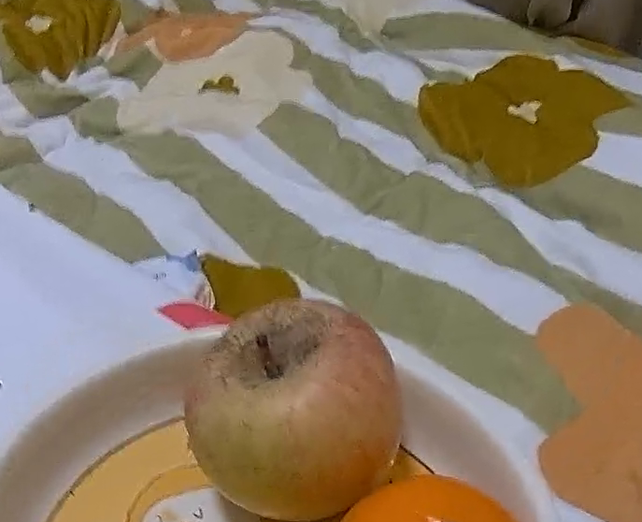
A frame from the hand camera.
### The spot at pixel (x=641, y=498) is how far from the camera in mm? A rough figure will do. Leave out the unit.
422

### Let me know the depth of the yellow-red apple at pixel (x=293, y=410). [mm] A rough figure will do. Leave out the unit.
197

